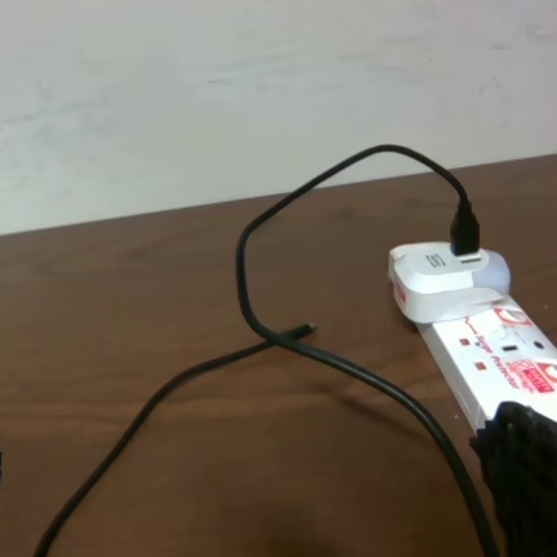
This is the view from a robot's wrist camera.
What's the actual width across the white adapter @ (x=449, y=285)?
About 2.0 inches
